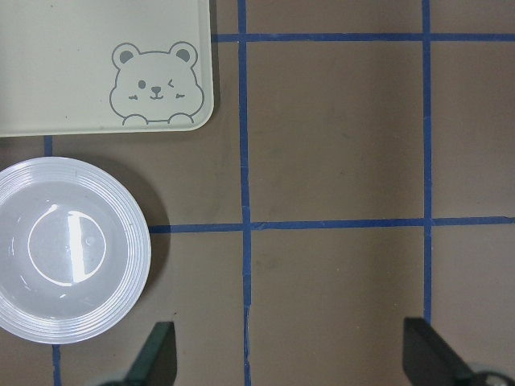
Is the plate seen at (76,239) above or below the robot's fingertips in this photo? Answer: above
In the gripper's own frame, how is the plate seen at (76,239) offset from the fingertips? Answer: 9.5 in to the left; 1.3 in down; 11.9 in forward
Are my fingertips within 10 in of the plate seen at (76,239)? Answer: no
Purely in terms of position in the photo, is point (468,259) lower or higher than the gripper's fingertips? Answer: higher
